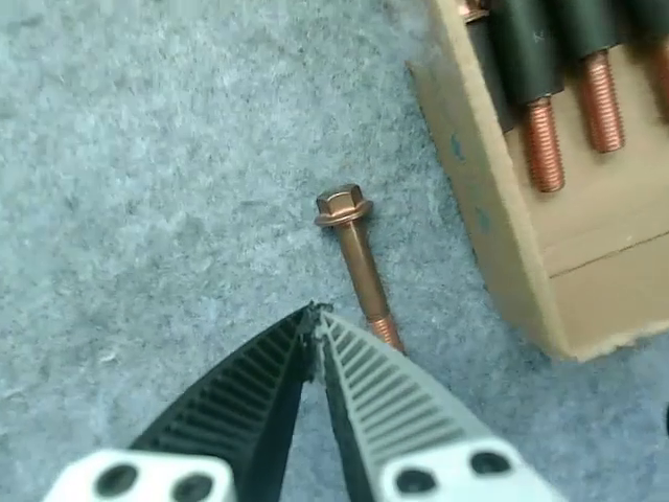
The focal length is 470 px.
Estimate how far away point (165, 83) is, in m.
0.161
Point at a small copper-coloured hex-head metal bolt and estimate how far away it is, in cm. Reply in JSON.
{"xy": [342, 206], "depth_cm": 15.4}
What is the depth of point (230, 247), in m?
0.170
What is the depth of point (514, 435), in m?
0.185
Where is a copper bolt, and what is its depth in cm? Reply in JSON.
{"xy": [547, 169], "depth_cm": 15.6}
